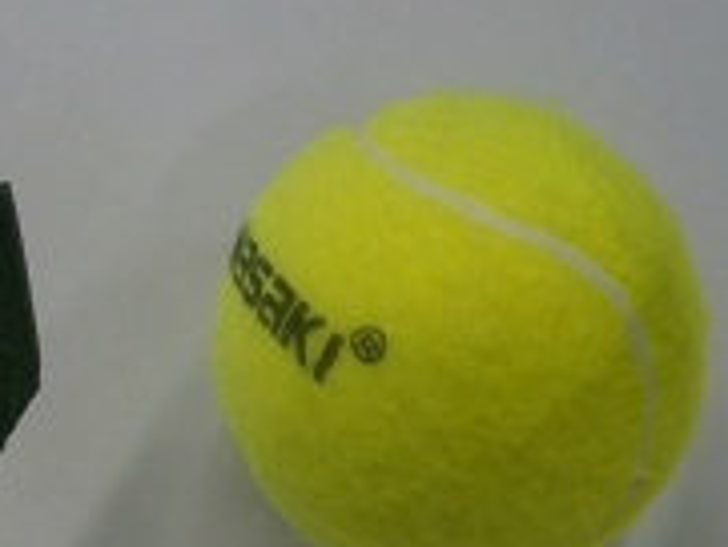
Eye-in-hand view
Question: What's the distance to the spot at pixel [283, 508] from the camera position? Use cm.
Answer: I'd say 10.8 centimeters.

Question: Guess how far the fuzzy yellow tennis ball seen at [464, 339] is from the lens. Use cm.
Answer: That's 9.1 centimeters.

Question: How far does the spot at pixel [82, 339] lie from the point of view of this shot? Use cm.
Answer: That's 14.9 centimeters.

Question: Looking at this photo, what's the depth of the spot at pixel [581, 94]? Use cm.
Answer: I'd estimate 19.0 centimeters.

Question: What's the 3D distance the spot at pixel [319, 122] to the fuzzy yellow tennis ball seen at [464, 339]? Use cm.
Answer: Roughly 9.5 centimeters.

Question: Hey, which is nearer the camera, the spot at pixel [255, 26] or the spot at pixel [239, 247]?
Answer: I'd say the spot at pixel [239, 247].

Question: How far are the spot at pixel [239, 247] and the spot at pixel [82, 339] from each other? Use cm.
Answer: ~5.3 centimeters

